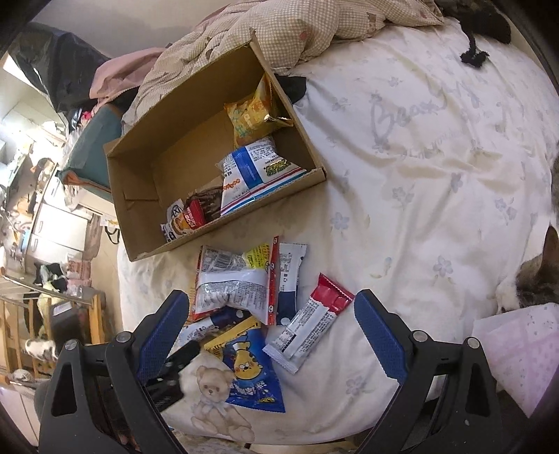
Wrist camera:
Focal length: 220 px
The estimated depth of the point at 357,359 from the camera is 173 mm.
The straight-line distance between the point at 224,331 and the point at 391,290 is 188 mm.
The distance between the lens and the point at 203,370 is 245 mm.
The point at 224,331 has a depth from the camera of 229 mm.
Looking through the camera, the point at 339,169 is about 247 mm away.
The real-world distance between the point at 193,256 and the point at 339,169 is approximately 245 mm.
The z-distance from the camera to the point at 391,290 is 181 mm.
